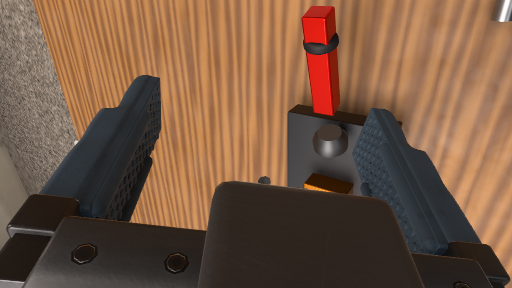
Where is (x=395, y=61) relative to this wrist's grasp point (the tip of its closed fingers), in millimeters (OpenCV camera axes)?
(138, -71, 181)

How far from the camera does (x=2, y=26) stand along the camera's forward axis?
2307mm

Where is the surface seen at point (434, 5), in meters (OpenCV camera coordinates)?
(0.161, -0.125, 0.301)

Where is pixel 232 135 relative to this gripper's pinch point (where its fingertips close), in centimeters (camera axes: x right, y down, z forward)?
(-3.9, 0.0, 34.4)

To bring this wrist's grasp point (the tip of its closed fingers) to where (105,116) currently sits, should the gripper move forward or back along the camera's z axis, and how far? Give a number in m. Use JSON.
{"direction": "back", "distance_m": 0.042}

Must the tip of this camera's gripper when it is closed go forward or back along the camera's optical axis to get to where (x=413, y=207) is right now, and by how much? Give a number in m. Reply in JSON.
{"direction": "back", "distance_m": 0.052}

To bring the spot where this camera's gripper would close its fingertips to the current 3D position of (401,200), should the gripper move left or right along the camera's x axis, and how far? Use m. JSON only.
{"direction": "right", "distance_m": 0.045}

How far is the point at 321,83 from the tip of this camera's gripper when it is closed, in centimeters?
14.1

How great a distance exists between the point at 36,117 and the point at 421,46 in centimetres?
298.5

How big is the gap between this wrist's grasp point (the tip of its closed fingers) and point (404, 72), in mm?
240

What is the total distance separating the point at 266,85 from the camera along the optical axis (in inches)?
17.02

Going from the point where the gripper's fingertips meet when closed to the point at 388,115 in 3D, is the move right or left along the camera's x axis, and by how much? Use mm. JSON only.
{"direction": "right", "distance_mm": 55}

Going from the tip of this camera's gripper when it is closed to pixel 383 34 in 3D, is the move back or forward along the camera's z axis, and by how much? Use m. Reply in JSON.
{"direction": "forward", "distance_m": 0.176}

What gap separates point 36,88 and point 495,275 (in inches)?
114.18

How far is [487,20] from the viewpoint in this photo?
28.6 centimetres

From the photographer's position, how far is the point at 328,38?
0.826ft

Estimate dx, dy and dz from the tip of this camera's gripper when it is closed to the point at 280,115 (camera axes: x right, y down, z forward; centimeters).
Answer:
(2.9, -2.5, 28.3)

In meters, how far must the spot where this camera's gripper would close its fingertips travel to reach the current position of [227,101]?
0.328

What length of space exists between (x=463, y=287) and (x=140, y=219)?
2.549 feet

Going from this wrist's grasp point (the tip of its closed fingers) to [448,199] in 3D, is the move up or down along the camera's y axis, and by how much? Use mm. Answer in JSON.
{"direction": "down", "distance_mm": 30}
